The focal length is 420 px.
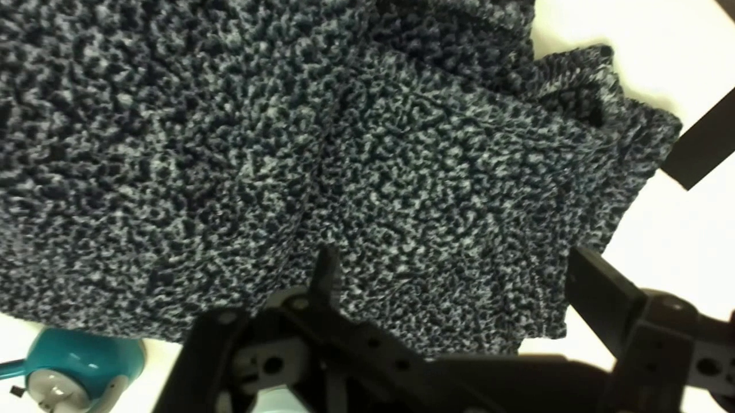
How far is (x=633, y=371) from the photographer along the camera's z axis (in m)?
0.08

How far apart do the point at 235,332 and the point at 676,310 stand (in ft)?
0.37

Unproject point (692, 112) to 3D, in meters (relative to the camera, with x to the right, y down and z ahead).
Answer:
(0.282, -0.083, 0.367)

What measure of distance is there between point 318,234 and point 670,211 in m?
0.34

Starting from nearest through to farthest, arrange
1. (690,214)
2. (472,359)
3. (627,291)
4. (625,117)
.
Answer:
(472,359) < (627,291) < (625,117) < (690,214)

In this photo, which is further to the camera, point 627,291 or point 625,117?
point 625,117

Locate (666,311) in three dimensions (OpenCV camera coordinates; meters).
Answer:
(0.079, 0.027, 0.111)

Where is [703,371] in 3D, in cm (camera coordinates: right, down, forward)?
(9.0, 4.4, 11.4)

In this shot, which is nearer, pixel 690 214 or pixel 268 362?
pixel 268 362

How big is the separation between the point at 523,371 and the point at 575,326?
44.2 centimetres

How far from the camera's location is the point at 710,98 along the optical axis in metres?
0.36

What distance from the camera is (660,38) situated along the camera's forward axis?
1.128 ft

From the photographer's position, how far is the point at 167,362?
0.54 metres

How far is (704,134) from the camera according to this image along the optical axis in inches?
14.77

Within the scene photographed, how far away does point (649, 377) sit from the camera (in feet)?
0.27

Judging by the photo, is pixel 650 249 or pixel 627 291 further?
pixel 650 249

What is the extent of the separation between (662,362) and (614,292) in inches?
1.72

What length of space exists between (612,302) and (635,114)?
276mm

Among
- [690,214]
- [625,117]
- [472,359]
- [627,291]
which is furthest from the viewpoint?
[690,214]

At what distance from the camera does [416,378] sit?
3.22 inches

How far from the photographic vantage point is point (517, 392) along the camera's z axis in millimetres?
86

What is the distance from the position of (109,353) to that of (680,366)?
55.3 cm

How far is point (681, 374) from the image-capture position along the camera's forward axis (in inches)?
3.27
